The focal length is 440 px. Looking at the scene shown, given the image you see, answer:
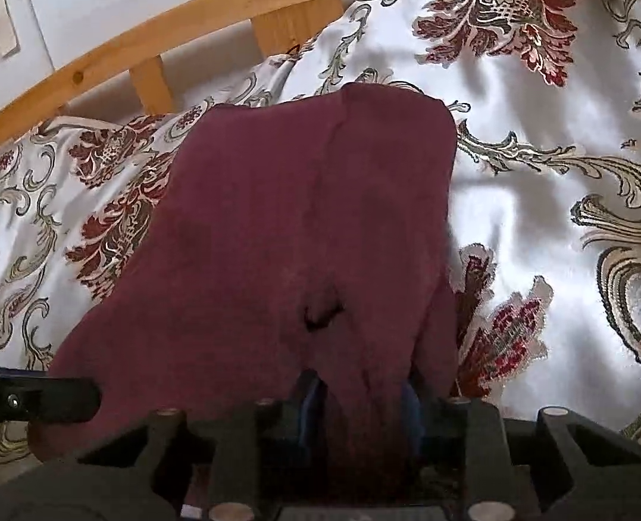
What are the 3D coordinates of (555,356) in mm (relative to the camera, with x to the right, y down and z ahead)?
(72, 29, 120)

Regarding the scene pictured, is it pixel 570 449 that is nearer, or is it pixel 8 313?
pixel 570 449

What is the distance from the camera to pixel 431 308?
0.492 ft

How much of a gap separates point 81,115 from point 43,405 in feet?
2.00

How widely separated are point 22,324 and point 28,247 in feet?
0.52

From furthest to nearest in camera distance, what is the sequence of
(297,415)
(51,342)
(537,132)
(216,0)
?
(216,0)
(51,342)
(537,132)
(297,415)

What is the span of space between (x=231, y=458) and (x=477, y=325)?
10.6 cm

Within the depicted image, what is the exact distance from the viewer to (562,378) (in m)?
0.11

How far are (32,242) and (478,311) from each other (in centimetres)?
51.9

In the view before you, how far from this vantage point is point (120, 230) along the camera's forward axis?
0.39 meters

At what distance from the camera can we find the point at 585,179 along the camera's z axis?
0.19 m

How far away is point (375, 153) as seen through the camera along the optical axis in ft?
0.57

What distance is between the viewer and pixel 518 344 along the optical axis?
13.2cm

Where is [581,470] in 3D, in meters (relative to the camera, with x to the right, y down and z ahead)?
(0.042, 0.034, 0.057)

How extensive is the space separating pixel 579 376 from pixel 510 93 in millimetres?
204

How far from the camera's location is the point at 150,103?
0.58 meters

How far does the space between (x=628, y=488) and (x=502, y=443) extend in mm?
27

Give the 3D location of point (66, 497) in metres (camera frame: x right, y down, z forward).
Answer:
(-0.040, 0.035, 0.052)

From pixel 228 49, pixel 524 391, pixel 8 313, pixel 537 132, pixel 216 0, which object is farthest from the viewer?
pixel 228 49

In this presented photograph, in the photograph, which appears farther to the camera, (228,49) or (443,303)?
(228,49)

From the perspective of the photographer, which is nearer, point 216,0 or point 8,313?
point 8,313

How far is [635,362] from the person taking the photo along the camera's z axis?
0.10 meters

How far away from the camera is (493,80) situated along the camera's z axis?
10.10 inches
